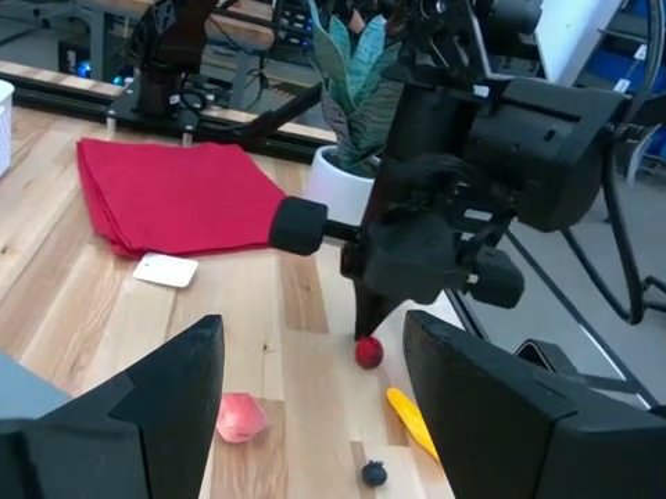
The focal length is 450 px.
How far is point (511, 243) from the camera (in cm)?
270.6
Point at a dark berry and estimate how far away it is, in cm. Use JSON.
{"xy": [376, 476], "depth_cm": 27.2}
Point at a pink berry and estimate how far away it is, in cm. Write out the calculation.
Pixel: (240, 417)
Edges: (242, 392), (242, 442)
Apparent size = 442 - 392 = 50 px
Real size ≈ 2.9 cm
Depth = focal length · real size / apparent size = 450 · 2.9 / 50 = 26.1 cm
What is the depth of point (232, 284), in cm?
40.8
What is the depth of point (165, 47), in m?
0.58
